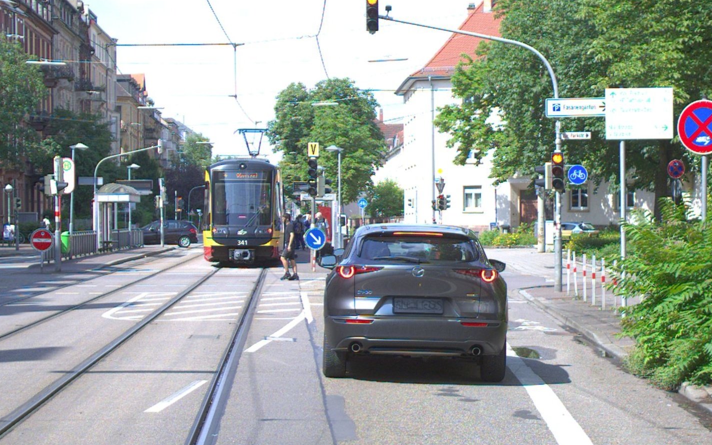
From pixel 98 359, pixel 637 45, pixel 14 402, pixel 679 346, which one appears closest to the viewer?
pixel 14 402

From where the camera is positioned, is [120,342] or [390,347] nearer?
[390,347]

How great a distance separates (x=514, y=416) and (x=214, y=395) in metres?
2.70

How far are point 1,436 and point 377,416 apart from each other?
3.02 m

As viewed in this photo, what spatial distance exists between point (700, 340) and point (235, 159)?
4119cm

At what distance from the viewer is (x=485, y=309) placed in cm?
1601

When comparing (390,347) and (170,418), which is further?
(390,347)

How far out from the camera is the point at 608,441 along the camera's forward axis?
12456mm

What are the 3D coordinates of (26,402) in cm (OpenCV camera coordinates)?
(-277, 150, 1439)

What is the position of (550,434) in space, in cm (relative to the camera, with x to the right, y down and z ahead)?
(146, 157, 1277)

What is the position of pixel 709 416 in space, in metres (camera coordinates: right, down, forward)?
(3.11, 1.69, 14.99)

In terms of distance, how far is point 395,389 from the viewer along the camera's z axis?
1580 centimetres

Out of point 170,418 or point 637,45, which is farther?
point 637,45

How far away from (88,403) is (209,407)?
1089 millimetres

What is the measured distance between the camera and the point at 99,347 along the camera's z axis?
2024 centimetres

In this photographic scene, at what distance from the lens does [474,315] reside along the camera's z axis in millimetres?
15992

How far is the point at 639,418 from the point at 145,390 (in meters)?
4.35

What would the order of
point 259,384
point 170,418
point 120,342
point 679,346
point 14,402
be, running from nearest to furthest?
point 170,418 < point 14,402 < point 259,384 < point 679,346 < point 120,342

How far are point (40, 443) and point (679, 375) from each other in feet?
24.7

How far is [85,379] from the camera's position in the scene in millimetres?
16719

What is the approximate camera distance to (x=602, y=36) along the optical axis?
55491 millimetres

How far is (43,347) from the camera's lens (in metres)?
20.5

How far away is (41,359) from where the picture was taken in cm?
1859
